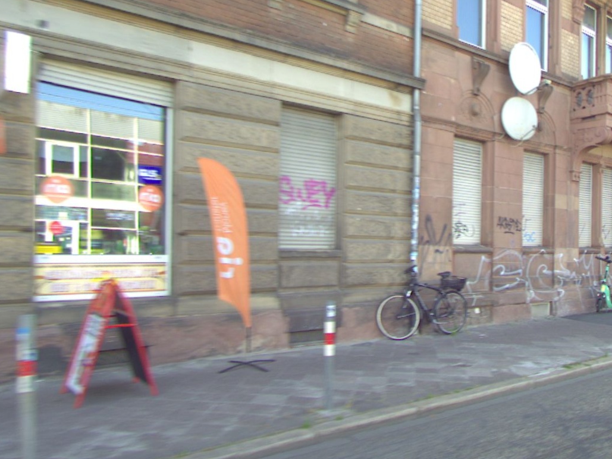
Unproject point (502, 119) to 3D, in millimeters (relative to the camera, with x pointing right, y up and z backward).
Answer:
(3738, 2025, -10964)

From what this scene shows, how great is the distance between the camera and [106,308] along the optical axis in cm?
684

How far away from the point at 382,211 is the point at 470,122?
107 inches

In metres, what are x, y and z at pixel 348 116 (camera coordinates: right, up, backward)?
(0.65, 1.61, -8.81)

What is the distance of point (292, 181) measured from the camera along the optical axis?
8508 millimetres

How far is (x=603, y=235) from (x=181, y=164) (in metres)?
10.4

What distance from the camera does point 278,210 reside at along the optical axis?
809cm

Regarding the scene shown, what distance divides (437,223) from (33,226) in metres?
6.09

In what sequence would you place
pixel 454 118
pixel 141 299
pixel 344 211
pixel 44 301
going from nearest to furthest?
pixel 44 301 → pixel 141 299 → pixel 344 211 → pixel 454 118

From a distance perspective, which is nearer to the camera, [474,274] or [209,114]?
[209,114]

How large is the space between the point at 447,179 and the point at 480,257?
1665 mm

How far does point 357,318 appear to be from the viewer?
8763 millimetres

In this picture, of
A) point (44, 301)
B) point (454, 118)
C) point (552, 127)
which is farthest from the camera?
point (552, 127)

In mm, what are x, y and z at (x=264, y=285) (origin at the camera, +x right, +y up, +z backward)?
(-528, -713, -7943)

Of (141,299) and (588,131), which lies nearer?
(141,299)

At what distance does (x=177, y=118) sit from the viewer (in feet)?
24.1

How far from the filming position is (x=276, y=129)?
317 inches

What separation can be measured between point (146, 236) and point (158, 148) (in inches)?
42.1

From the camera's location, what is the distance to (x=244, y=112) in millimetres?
7789

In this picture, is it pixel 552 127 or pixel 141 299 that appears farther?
pixel 552 127

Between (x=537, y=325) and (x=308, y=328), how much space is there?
4557 mm

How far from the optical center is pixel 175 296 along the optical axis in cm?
731

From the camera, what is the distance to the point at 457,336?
9132 mm
